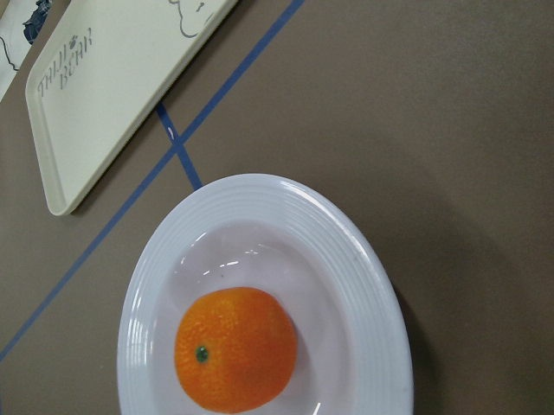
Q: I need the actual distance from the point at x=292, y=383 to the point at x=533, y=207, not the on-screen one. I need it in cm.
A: 16.3 cm
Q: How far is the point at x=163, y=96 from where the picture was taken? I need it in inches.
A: 15.2 in
